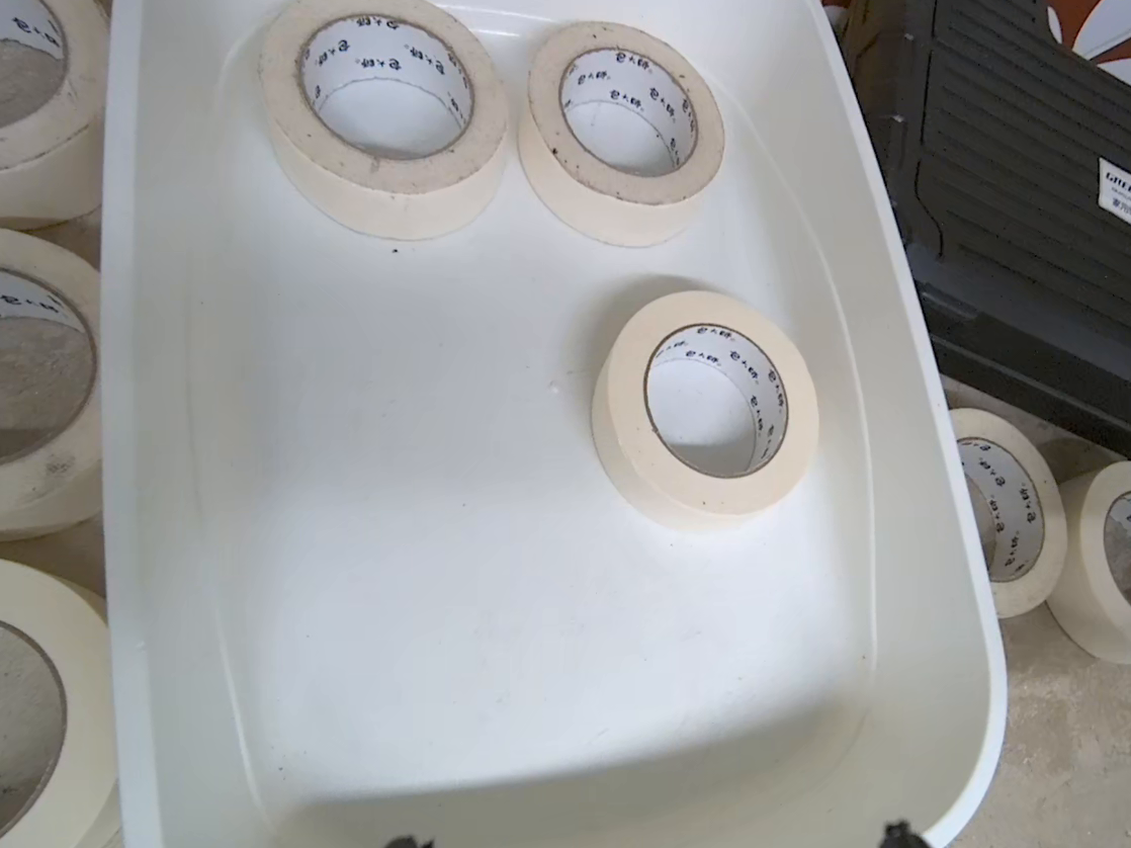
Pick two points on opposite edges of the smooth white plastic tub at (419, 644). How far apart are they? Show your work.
Physical span ≈ 32.6 cm
Opposite edges: (106, 474), (955, 456)
Span in the image = sqrt((955 - 106)^2 + (474 - 456)^2) = 849 px
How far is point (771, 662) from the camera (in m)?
0.36
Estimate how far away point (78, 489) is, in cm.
26.0
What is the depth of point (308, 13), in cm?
32.6
